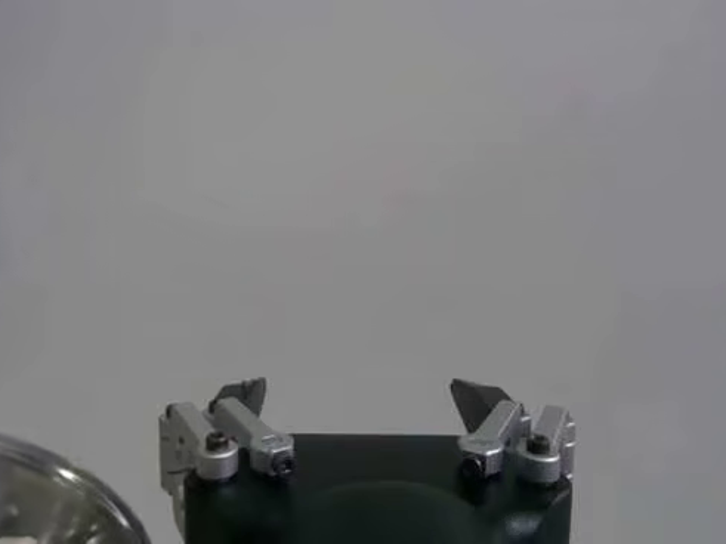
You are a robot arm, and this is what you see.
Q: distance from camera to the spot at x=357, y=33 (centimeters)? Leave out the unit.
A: 59.7
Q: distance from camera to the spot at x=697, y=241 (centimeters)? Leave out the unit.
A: 42.6
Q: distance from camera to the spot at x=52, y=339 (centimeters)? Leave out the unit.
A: 71.2
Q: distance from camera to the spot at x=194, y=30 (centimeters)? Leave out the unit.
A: 71.8
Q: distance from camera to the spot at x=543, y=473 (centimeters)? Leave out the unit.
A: 15.0
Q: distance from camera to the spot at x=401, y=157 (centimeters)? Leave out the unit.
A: 52.7
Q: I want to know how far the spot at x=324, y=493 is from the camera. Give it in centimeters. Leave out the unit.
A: 13.7
